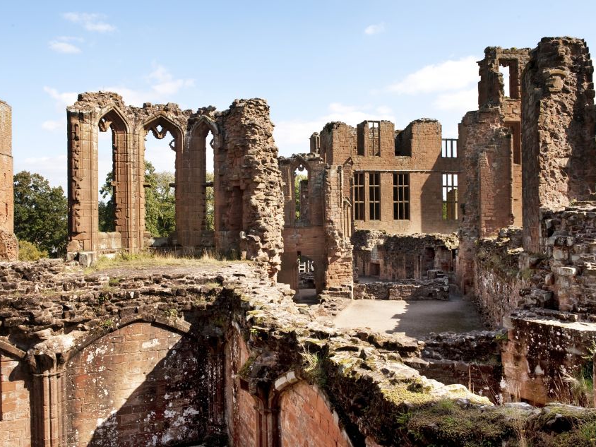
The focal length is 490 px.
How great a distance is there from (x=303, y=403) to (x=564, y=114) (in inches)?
326

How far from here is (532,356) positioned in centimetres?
679

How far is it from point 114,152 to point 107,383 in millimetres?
8091

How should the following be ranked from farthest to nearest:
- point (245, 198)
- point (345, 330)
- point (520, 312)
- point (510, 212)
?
point (510, 212)
point (245, 198)
point (520, 312)
point (345, 330)

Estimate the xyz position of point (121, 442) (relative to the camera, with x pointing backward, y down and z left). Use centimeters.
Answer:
(-847, 377, 305)

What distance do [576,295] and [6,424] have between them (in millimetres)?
9148

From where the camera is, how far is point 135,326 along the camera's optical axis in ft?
28.1

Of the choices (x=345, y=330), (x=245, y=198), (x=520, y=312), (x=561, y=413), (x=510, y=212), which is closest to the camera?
(x=561, y=413)

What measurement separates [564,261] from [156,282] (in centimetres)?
695

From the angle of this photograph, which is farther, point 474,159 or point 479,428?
point 474,159

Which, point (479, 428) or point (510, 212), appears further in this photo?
point (510, 212)

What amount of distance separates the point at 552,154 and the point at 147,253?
1071cm

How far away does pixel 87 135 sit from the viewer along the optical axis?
1337 cm

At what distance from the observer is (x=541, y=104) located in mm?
9988

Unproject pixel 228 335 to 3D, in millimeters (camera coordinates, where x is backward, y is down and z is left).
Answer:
(-8681, 1973, 1230)

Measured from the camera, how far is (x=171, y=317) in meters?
8.70

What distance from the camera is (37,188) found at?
33221 millimetres

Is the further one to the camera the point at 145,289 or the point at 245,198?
the point at 245,198

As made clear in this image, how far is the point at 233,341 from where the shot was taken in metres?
8.39

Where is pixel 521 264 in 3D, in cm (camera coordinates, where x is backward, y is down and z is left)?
(-991, 83, -453)

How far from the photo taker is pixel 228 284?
9135mm

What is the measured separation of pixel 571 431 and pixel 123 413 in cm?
766

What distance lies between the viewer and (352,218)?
3184 centimetres
